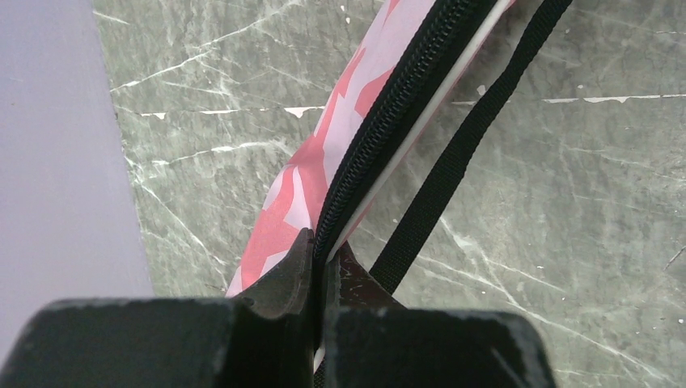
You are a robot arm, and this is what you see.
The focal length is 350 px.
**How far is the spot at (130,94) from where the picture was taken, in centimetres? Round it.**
It's roughly 43 centimetres from the lens.

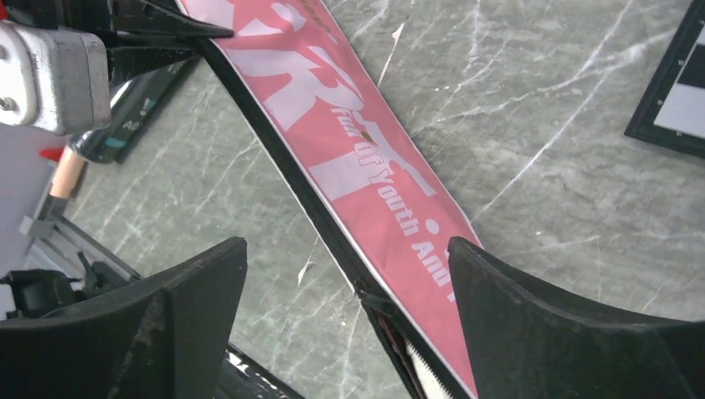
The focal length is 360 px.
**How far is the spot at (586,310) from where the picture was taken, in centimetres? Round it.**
It's roughly 7 centimetres from the lens.

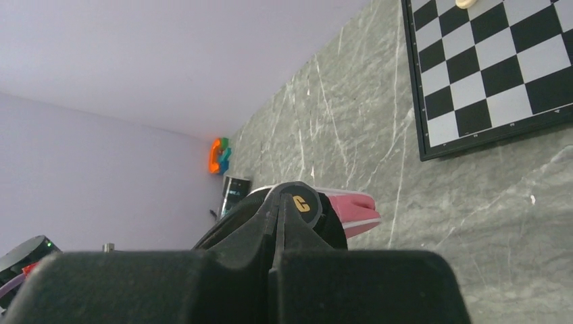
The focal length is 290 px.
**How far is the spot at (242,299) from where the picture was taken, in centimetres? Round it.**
It's roughly 5 centimetres from the lens.

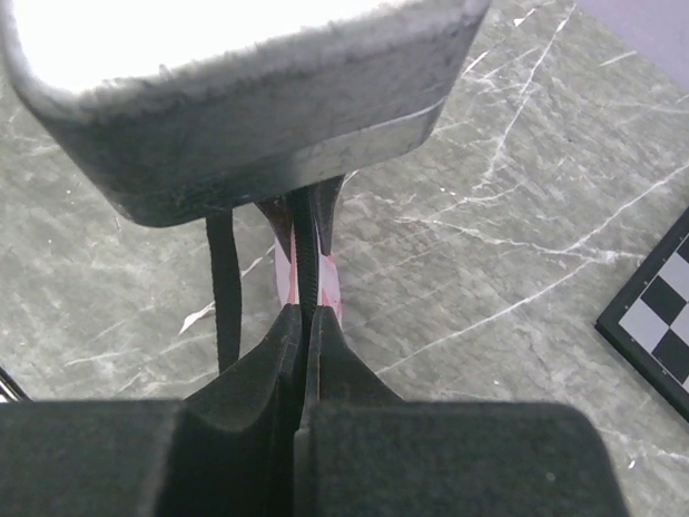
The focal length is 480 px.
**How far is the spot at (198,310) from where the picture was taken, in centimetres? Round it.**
It's roughly 37 centimetres from the lens.

